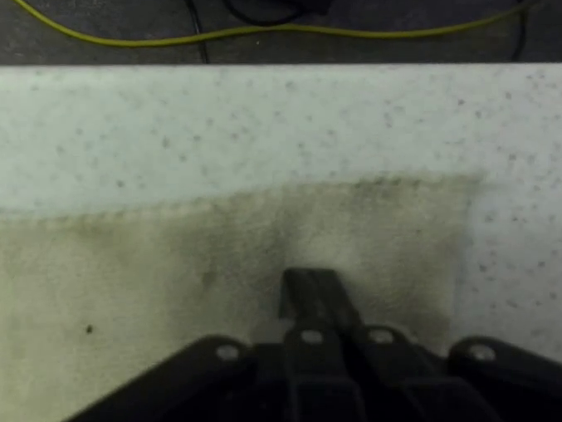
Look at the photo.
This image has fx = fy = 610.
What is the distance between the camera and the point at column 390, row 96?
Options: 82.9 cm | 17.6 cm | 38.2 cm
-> 17.6 cm
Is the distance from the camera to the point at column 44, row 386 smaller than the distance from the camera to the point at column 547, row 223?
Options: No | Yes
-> Yes
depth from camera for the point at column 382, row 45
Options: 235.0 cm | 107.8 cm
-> 107.8 cm
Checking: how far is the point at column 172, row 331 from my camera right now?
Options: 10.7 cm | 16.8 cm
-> 16.8 cm
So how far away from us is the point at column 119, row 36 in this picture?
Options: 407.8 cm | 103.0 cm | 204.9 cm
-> 103.0 cm
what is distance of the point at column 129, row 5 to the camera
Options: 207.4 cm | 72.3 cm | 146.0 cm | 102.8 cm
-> 102.8 cm
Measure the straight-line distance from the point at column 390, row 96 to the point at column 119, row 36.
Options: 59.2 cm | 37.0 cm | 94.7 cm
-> 94.7 cm
